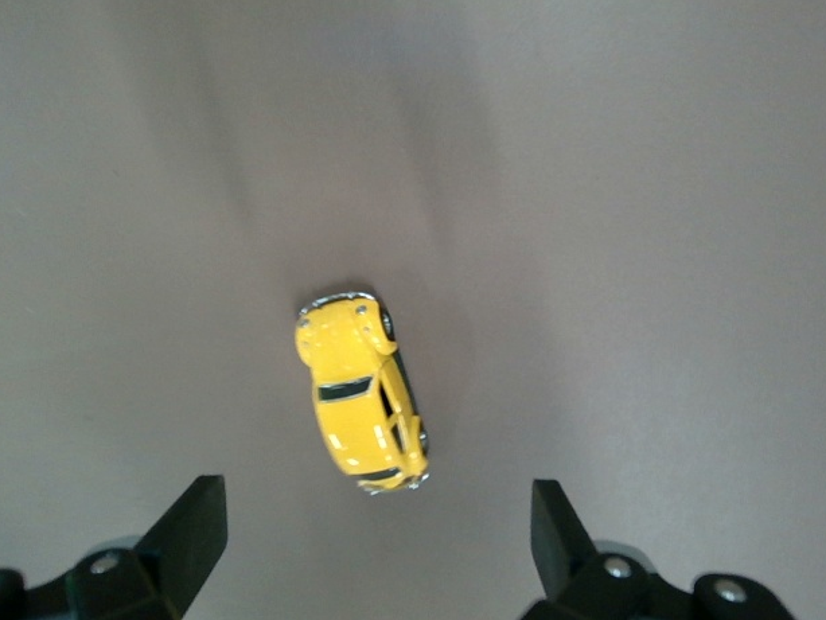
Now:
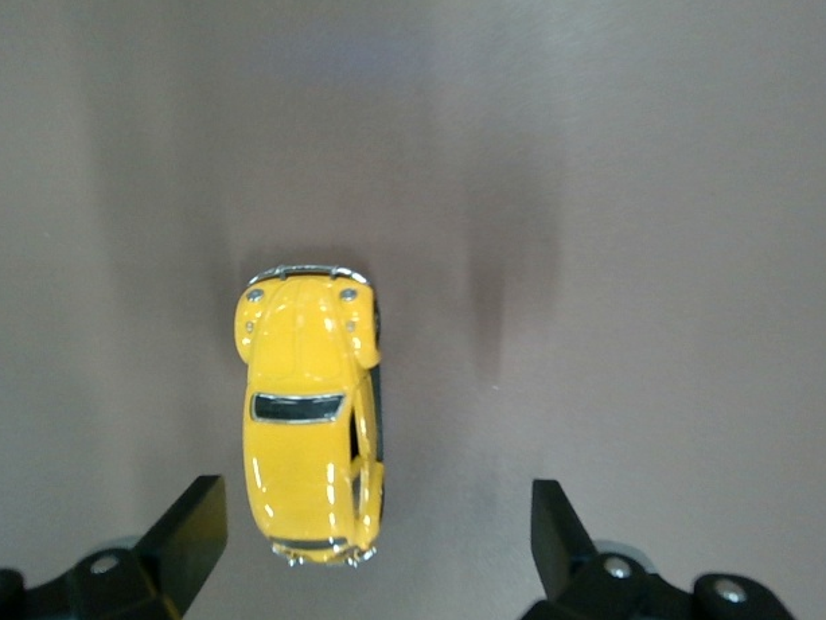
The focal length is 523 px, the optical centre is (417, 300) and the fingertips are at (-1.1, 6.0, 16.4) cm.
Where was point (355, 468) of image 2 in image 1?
[391, 421]
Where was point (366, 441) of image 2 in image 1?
[397, 402]
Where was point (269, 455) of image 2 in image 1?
[336, 424]
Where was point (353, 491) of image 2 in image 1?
[394, 436]
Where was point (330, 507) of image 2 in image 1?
[383, 451]
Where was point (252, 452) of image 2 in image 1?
[325, 424]
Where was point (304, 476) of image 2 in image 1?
[361, 434]
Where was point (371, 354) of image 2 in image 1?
[387, 345]
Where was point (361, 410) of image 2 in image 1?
[388, 383]
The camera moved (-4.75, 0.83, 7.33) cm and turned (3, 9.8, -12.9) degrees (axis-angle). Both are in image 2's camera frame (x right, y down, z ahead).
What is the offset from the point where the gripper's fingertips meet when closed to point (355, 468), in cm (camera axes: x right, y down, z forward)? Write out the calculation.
Same point in image 1: (391, 421)
Lens distortion: small
Without the rotation = (391, 421) rotated by (-3, -9.8, 12.9) degrees = (268, 434)
Shift in x = 268 - 355 = -87 px
Pixels from centre = 268 - 417 = -149 px
Depth = (focal length · move right - pixels from centre · move ahead) / shift = (523 · (-4.75) - (-149) · 7.33) / (-87) = (-2484.25 - (-1092.17)) / (-87) = -1392.08 / (-87) = 16.0 cm
Right of the camera = (x - centre x) · depth / focal length = (355 - 417) · 16.0 / 523 = -1.9 cm
Down from the camera = (y - centre y) · depth / focal length = (468 - 300) · 16.0 / 523 = 5.1 cm
From the fingertips = (right, down, depth) - fingertips = (-1.9, 5.1, 16.0) - (-1.1, 6.0, 16.4) = (-0.8, -0.9, -0.4) cm
Would the fingertips close on that exact spot? yes
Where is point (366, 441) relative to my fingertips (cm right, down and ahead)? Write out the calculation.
Same point in image 1: (397, 402)
Lens distortion: small
Without the rotation = (397, 402) rotated by (-3, -9.8, 12.9) degrees = (279, 416)
Shift in x = 279 - 366 = -87 px
Pixels from centre = 279 - 417 = -138 px
Depth = (focal length · move right - pixels from centre · move ahead) / shift = (523 · (-4.75) - (-138) · 7.33) / (-87) = (-2484.25 - (-1011.54)) / (-87) = -1472.71 / (-87) = 16.9 cm
Right of the camera = (x - centre x) · depth / focal length = (366 - 417) · 16.9 / 523 = -1.6 cm
Down from the camera = (y - centre y) · depth / focal length = (441 - 300) · 16.9 / 523 = 4.6 cm
From the fingertips = (right, down, depth) - fingertips = (-1.6, 4.6, 16.9) - (-1.1, 6.0, 16.4) = (-0.5, -1.4, 0.5) cm
Would the fingertips close on that exact spot? maybe
